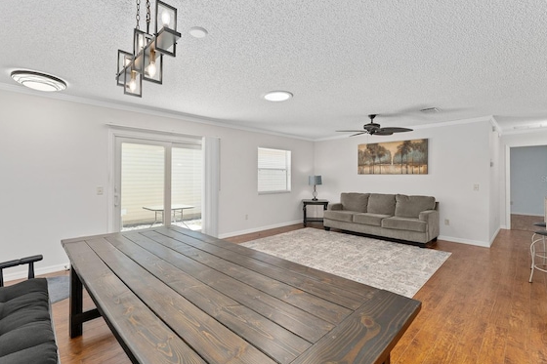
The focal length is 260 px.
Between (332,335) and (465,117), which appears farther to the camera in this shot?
(465,117)

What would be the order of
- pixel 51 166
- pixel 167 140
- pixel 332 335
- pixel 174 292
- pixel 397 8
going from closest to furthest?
1. pixel 332 335
2. pixel 174 292
3. pixel 397 8
4. pixel 51 166
5. pixel 167 140

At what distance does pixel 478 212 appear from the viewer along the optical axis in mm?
4947

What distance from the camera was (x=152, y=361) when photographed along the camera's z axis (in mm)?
715

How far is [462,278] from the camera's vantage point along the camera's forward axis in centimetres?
335

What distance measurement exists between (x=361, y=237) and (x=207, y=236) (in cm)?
413

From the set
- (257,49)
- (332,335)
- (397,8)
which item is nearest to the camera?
(332,335)

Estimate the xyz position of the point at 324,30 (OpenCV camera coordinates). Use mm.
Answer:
(389, -1165, 1972)

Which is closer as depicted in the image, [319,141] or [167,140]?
[167,140]

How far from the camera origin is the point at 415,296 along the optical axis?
288 centimetres

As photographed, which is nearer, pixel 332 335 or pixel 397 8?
pixel 332 335

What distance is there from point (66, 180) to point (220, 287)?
11.4 feet

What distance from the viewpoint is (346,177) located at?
6867 mm

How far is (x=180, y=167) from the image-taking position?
4.77 meters

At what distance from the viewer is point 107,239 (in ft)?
6.87

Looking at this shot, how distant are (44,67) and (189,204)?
298cm

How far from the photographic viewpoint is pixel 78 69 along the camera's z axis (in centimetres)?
261

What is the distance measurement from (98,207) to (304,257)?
322 centimetres

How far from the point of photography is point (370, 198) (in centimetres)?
604

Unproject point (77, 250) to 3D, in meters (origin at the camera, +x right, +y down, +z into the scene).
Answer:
(-1.40, 0.49, 1.78)

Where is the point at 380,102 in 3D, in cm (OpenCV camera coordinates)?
(159, -119, 389)

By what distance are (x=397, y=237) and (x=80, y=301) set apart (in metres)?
4.93

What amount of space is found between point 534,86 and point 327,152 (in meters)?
4.39
